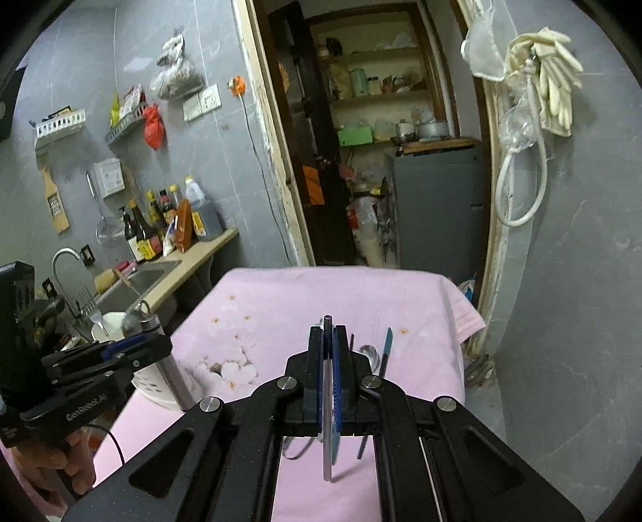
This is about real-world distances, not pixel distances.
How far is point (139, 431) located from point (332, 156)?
5.193 ft

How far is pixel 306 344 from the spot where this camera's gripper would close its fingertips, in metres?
0.228

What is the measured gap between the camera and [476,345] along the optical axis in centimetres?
92.0

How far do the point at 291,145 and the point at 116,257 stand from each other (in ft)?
2.875

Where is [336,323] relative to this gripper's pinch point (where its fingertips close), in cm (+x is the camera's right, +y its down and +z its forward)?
(2.0, 4.2, 24.0)

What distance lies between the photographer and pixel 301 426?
0.064 meters

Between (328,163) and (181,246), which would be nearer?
(181,246)

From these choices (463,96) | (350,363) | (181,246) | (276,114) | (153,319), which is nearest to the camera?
(350,363)

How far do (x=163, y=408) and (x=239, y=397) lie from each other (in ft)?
0.441

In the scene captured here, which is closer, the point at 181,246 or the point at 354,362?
the point at 354,362

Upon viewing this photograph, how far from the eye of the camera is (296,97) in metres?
1.229

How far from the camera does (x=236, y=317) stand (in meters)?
0.421

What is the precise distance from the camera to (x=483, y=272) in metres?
0.799

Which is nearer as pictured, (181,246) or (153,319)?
(153,319)

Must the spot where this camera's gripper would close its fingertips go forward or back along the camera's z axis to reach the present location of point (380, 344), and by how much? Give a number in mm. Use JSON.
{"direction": "forward", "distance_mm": 190}

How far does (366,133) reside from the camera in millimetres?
1560

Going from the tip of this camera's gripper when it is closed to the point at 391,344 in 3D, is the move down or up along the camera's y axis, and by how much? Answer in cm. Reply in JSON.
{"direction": "down", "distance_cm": 6.3}

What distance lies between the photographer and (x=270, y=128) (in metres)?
0.663

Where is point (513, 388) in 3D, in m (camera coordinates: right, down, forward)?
(0.726, 0.447, 0.645)

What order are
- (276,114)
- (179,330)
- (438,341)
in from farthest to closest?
(276,114) → (179,330) → (438,341)

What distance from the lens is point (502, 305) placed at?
0.766 metres

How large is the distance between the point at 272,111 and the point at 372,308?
66.3 centimetres

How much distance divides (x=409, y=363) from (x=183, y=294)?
0.916 meters

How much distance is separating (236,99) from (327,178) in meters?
0.907

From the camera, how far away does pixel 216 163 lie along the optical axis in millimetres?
753

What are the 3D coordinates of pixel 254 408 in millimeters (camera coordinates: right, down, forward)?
(-21, 42, 64)

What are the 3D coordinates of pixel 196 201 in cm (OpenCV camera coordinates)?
(-44.1, -24.4, 76.0)
